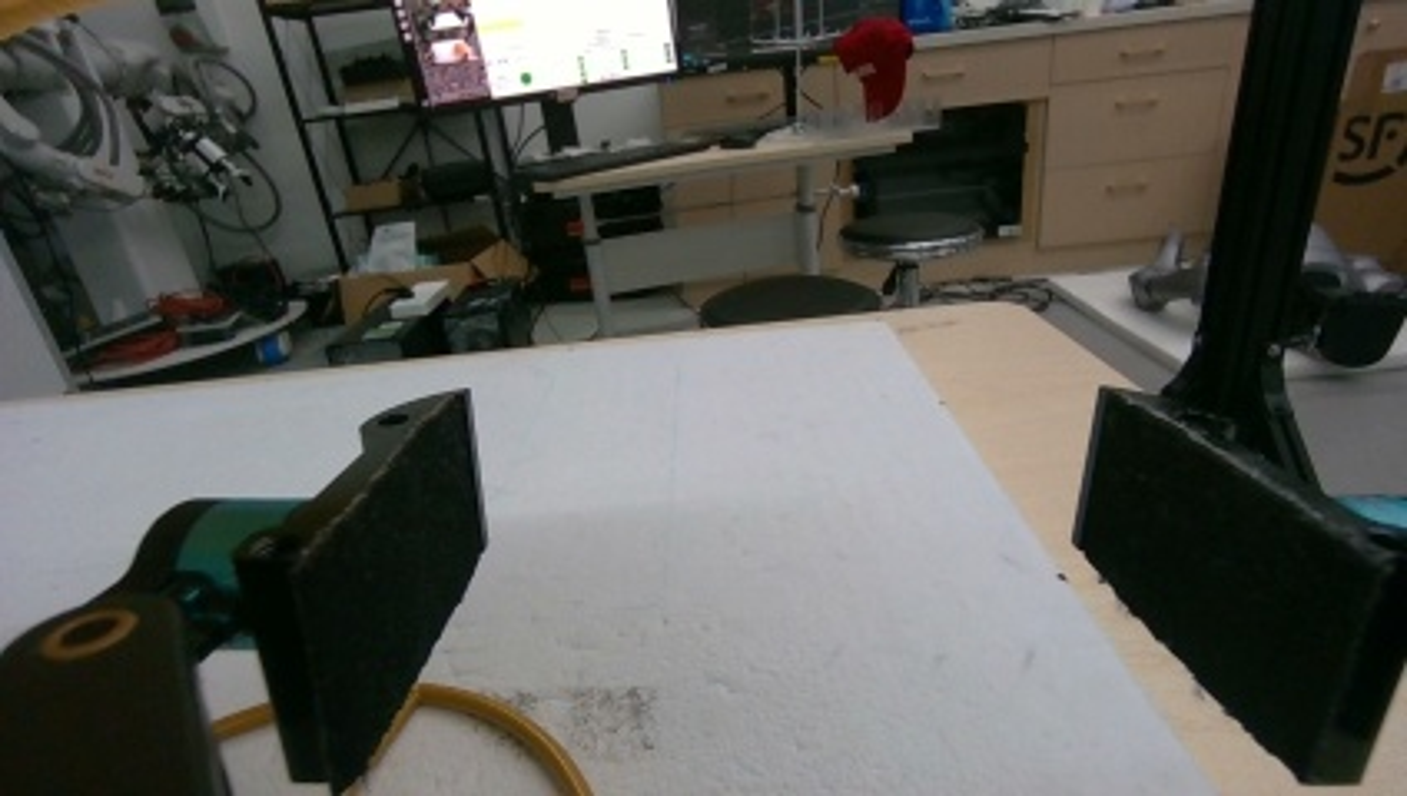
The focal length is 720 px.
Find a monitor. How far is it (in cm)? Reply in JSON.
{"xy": [496, 51], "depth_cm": 162.6}
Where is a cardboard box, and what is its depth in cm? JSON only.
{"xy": [1365, 174], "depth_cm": 209.6}
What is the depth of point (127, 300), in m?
2.40
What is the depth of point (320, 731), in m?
0.06
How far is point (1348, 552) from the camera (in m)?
0.06
